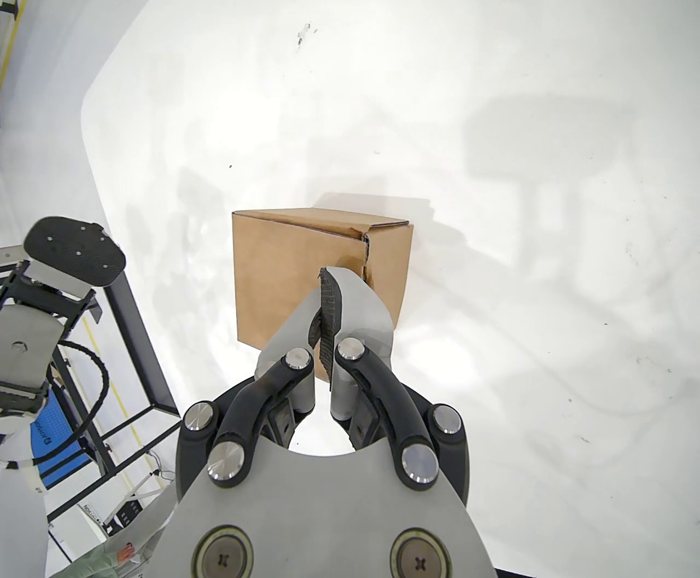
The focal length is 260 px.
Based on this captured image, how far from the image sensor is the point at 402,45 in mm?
145

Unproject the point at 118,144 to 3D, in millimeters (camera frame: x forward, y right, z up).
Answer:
(303, -262, 164)

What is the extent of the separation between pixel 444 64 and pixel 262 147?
0.14 meters

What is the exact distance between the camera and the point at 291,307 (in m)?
0.13

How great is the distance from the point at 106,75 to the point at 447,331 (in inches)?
17.92

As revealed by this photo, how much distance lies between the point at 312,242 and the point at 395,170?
0.294ft

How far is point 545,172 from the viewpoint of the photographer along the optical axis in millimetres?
130

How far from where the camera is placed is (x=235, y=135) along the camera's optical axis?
0.721 ft

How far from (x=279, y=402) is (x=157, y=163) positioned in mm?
314

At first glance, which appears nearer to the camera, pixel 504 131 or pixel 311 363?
pixel 311 363

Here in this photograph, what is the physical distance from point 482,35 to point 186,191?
27.4 cm

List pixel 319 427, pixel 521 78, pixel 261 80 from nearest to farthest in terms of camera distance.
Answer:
pixel 521 78
pixel 261 80
pixel 319 427

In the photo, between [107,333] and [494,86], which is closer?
[494,86]

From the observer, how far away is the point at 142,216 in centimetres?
31.8

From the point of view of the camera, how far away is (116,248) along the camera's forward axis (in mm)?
188

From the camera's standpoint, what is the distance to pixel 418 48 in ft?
0.46

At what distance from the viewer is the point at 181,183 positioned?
0.878 feet

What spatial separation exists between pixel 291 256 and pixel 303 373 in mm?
62

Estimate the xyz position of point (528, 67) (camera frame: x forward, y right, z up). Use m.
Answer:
(0.120, 0.098, 0.108)

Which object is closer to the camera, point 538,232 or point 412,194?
point 538,232

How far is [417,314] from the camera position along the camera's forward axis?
0.19 meters

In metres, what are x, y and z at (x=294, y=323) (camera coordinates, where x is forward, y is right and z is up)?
(0.103, -0.017, -0.017)

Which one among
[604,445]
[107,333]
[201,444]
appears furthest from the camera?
[107,333]
